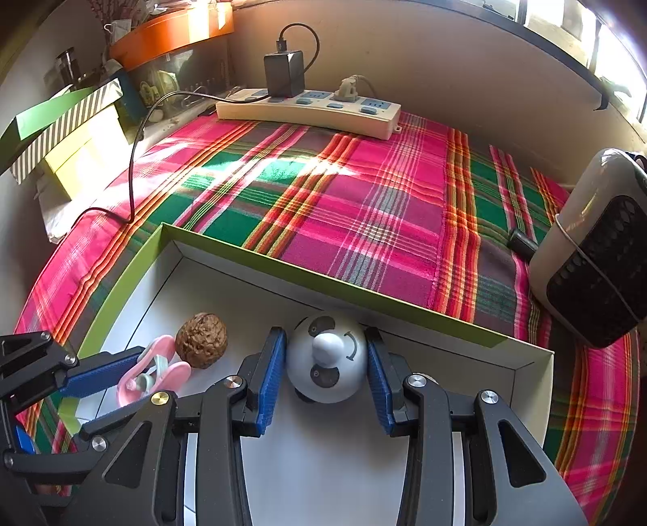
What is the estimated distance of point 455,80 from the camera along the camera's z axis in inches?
10.03

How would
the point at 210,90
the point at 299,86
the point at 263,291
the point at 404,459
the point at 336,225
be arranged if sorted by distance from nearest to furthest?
the point at 404,459
the point at 263,291
the point at 336,225
the point at 299,86
the point at 210,90

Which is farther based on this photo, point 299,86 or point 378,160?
point 299,86

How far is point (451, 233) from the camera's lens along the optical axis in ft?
0.56

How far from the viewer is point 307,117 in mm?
256

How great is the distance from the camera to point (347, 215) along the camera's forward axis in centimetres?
17.9

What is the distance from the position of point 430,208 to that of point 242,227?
0.487ft

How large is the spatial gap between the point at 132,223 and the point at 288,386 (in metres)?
0.20

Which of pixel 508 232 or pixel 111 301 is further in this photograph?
pixel 508 232

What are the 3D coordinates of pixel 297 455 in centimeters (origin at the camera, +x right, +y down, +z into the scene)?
(-1.2, 8.9, 9.6)

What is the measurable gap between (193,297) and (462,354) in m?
0.16

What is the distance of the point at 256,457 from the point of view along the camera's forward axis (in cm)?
9.5

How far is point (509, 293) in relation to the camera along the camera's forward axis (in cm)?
14.1

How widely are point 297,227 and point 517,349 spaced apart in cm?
15.8

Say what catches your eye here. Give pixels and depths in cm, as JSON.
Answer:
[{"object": "shallow white tray", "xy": [477, 344], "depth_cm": 10.5}, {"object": "round panda-faced toy", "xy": [326, 357], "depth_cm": 9.9}, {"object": "plaid-covered bench", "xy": [364, 211], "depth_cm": 18.1}]

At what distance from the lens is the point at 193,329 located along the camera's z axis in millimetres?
108

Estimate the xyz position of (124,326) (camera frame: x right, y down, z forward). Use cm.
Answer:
(-12.4, 3.4, 11.8)

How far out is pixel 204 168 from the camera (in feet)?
0.73
